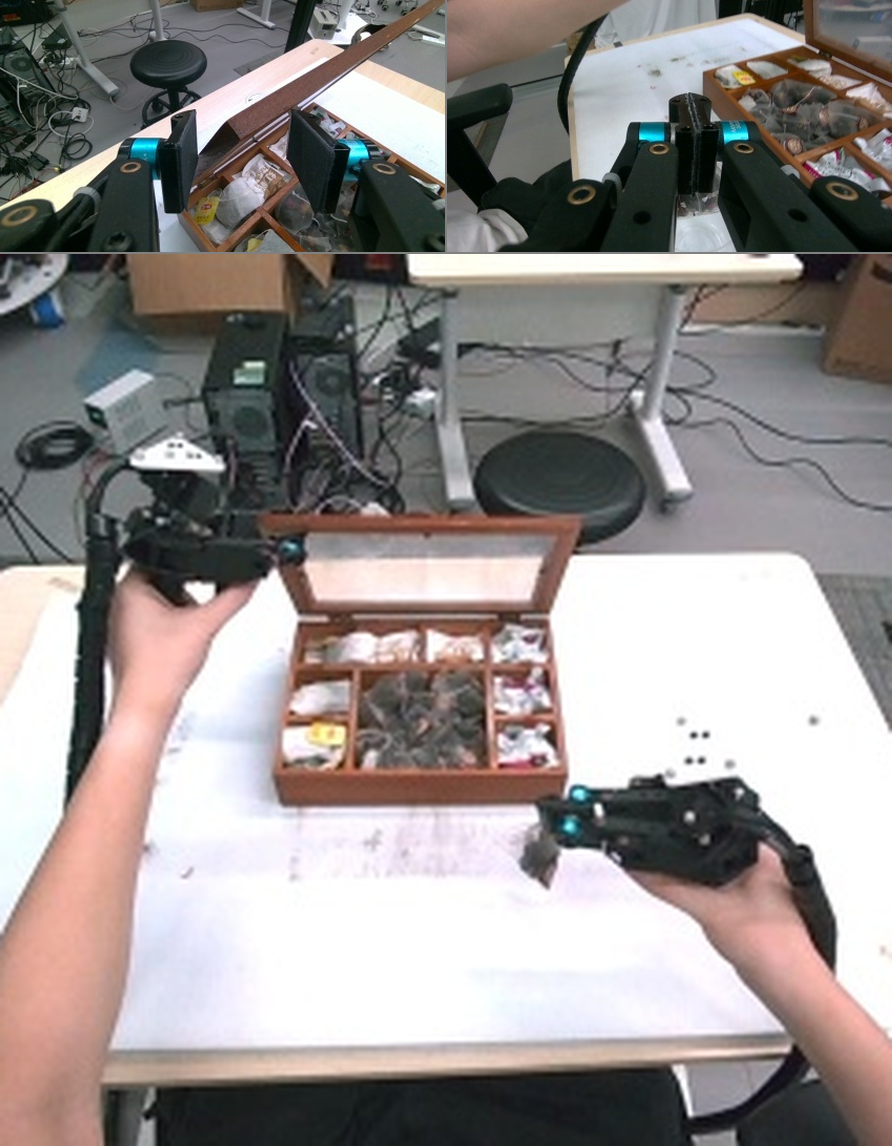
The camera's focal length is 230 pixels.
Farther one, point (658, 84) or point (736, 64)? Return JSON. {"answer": "point (658, 84)"}
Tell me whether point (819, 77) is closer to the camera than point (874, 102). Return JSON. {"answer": false}
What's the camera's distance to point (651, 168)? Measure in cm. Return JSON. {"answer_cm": 6.8}
